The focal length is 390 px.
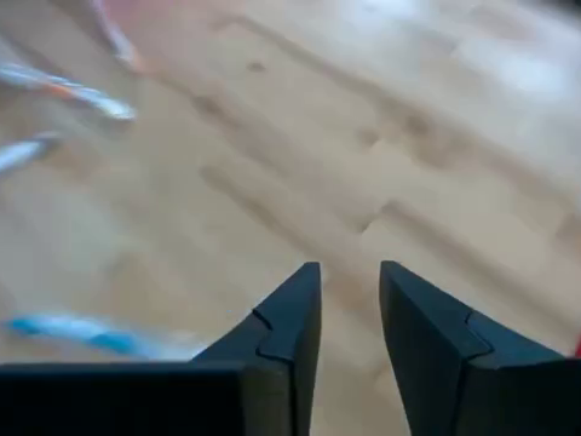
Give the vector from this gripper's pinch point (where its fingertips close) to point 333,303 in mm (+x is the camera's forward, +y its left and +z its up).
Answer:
(200, -15, -49)

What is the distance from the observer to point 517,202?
323 mm

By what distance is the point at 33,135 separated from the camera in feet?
1.341

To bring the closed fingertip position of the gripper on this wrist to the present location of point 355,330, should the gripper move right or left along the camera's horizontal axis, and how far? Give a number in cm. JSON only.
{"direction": "right", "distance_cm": 3.1}

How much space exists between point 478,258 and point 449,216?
4.2 centimetres

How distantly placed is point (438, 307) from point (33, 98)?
1.587 feet

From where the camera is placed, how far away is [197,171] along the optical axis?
1.218ft

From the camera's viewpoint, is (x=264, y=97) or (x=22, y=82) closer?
(x=264, y=97)

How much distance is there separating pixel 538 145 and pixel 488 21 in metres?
0.162

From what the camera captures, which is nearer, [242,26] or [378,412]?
[378,412]

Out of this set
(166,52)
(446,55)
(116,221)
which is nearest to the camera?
(116,221)

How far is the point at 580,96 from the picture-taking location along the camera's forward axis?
35.7 centimetres

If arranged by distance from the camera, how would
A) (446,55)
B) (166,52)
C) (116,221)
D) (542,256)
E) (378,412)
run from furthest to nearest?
(166,52) → (446,55) → (116,221) → (542,256) → (378,412)

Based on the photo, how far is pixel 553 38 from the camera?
0.389 meters

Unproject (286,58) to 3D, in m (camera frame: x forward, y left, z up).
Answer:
(0.416, 0.004, 0.168)

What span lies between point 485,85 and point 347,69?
139 millimetres

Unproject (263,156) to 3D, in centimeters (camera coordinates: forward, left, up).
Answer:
(37.0, 2.5, 5.7)

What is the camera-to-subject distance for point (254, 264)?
0.329 m

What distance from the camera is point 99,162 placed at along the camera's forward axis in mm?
387

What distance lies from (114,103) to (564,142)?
43.8 centimetres

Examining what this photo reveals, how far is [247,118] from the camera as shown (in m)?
0.390

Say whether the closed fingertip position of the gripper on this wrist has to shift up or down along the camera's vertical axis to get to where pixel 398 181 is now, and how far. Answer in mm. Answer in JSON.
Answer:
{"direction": "up", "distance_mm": 50}

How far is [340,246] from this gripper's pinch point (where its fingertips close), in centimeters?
22.0

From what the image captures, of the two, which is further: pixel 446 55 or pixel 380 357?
pixel 446 55

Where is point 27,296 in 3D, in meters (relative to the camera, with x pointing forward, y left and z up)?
(0.341, 0.216, -0.064)

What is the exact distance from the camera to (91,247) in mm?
352

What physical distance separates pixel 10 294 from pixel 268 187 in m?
0.231
